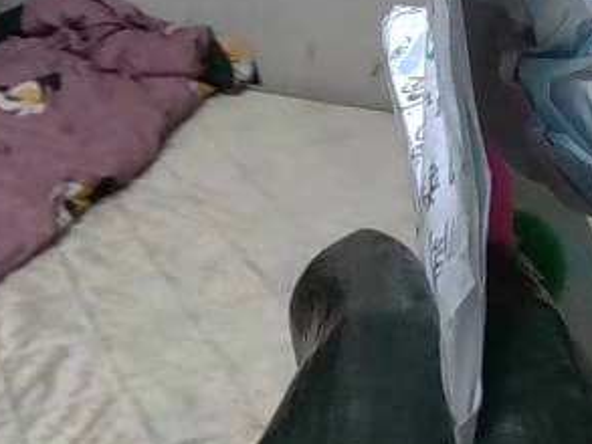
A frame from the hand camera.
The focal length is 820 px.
**Question:** Need depth of the spot at (x=83, y=376) from the camera.
**Answer:** ~774 millimeters

**Question:** Depth of the spot at (x=97, y=150) from the viewer?
**Answer:** ~1135 millimeters

**Question:** Which is further off, the spot at (x=134, y=206) or the spot at (x=556, y=91)?
**Answer:** the spot at (x=134, y=206)

**Question:** What's the depth of the spot at (x=112, y=31) in this frame?
**Answer:** ~1436 millimeters

**Question:** How far is the spot at (x=69, y=293) located from the spot at (x=97, y=150)?
**Answer:** ~300 millimeters

**Question:** Distance between the spot at (x=83, y=376) and the spot at (x=9, y=235) please
**Answer:** ~260 millimeters

**Question:** What's the distance to the spot at (x=69, y=293) from the camera position?
**Answer:** ~891 millimeters

